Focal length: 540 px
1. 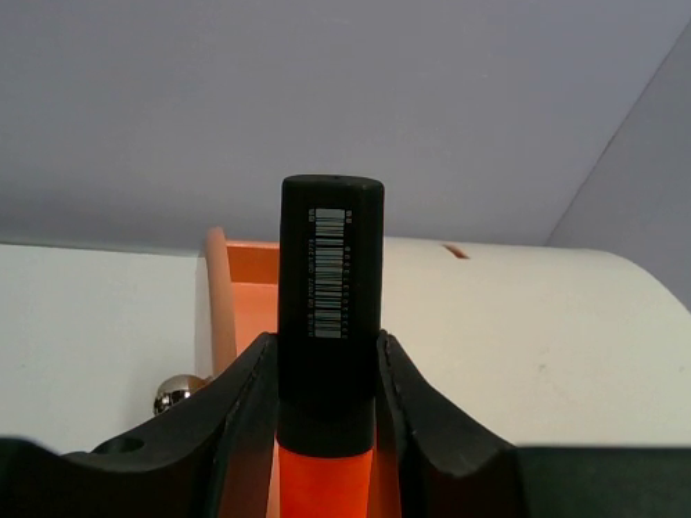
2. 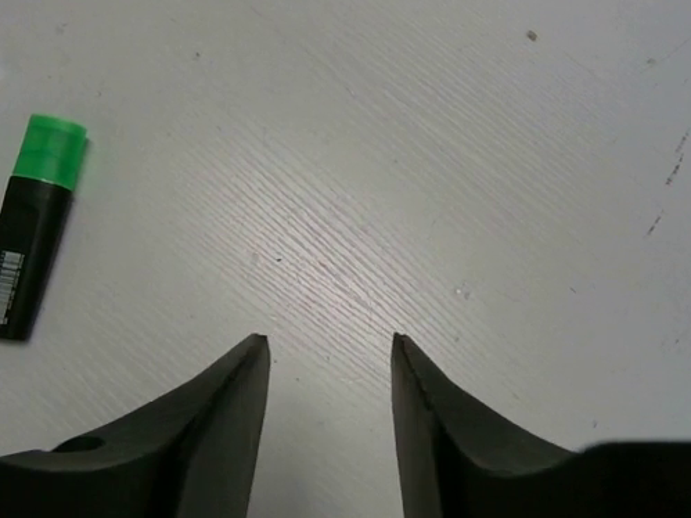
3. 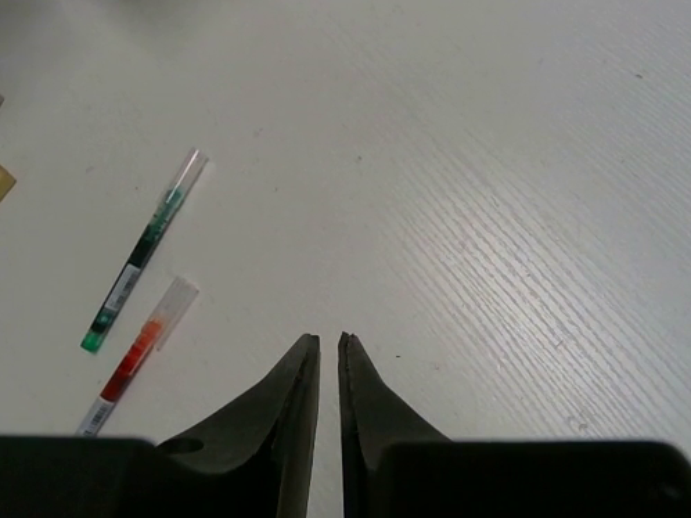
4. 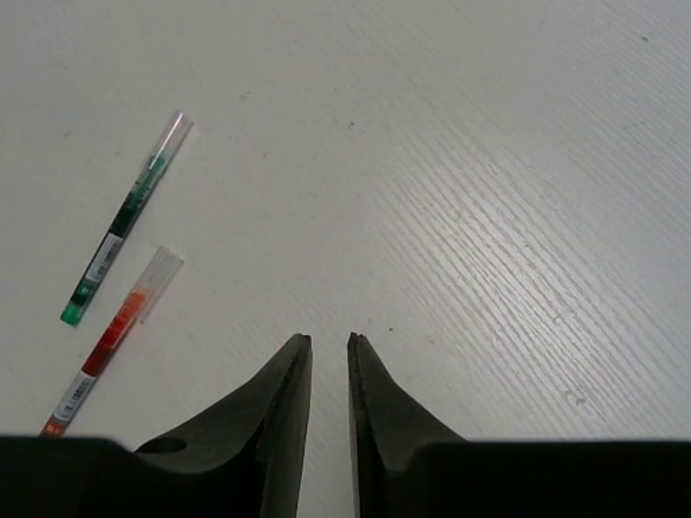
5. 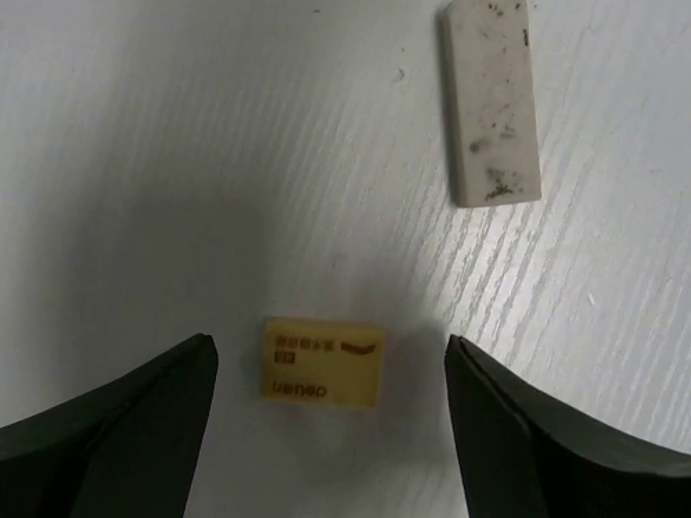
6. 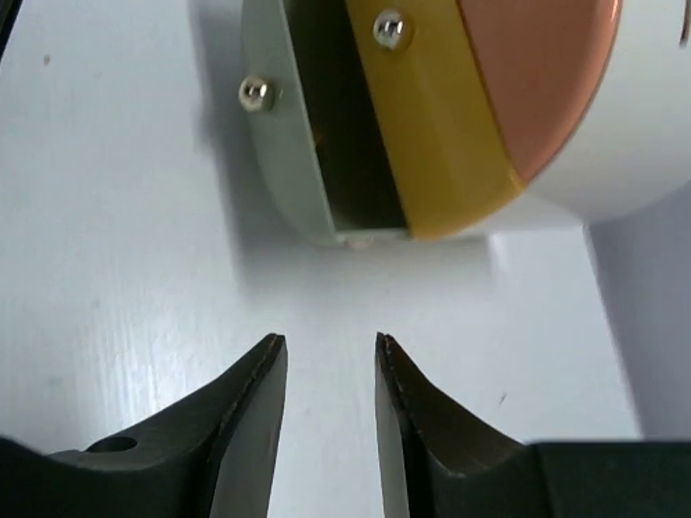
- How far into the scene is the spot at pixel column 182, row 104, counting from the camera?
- 15.1 inches.
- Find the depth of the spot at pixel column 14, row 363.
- 11.1 inches.
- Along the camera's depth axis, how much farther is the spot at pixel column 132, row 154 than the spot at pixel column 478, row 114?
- 3.3 inches.
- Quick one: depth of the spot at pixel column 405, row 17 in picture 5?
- 6.0 inches.
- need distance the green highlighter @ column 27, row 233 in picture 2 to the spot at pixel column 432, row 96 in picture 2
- 8.4 inches.
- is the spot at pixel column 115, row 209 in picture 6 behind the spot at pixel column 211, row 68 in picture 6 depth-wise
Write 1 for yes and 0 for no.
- 0
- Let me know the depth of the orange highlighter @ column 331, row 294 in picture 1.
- 5.1 inches.
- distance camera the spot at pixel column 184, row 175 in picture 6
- 14.4 inches.
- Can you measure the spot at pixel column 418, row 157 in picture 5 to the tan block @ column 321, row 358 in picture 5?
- 2.4 inches.
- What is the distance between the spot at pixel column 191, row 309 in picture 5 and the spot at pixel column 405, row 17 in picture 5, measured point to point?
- 4.0 inches.
